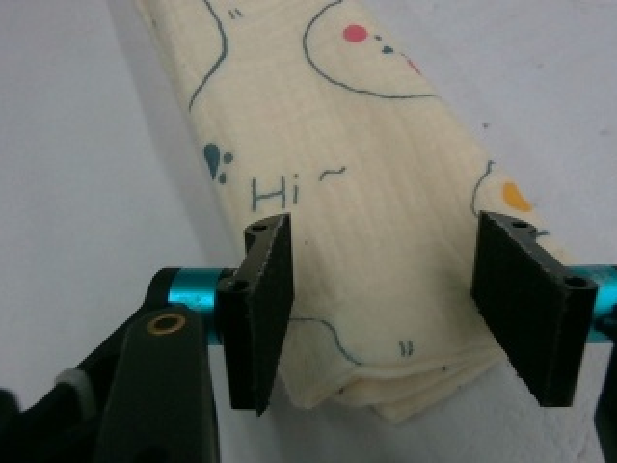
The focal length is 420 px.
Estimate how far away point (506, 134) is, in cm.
13.8
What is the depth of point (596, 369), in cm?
9.6
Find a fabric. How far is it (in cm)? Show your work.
Location: (334, 139)
Edges: (231, 225), (469, 133)
Size in the image = √((469 − 231)² + (225 − 133)²) = 255 px
Real size ≈ 6.9 cm
Distance from the camera = focal length × real size / size in the image = 420 × 6.9 / 255 = 11.4 cm
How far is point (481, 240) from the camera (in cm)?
9.1
